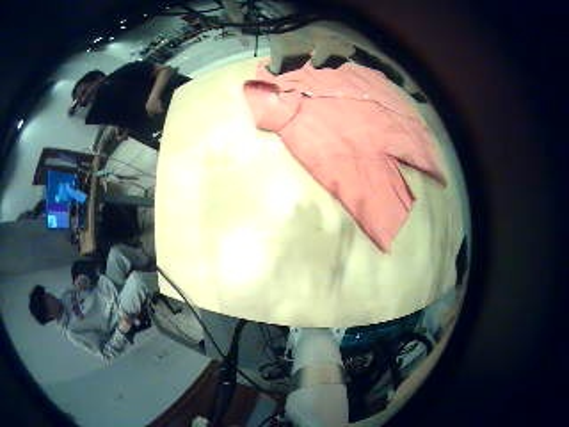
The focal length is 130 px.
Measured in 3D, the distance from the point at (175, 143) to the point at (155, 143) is 1.22 meters.
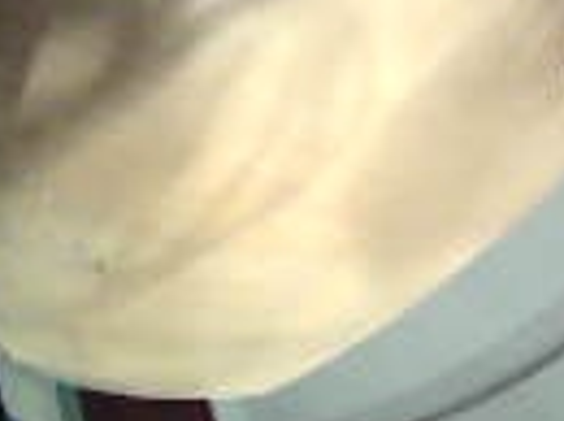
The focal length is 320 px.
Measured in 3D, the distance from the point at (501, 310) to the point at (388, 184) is 0.68 meters.
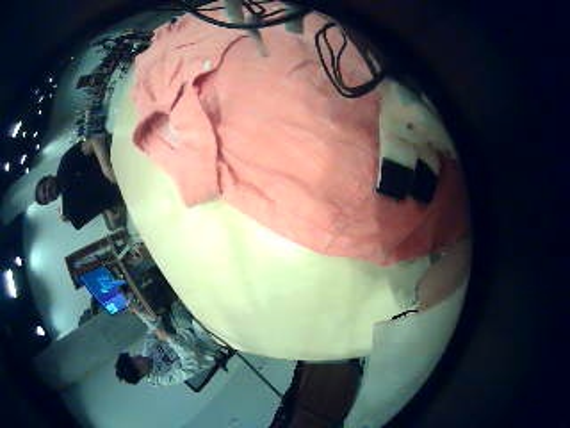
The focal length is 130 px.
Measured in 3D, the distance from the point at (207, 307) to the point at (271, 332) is 0.14 meters.
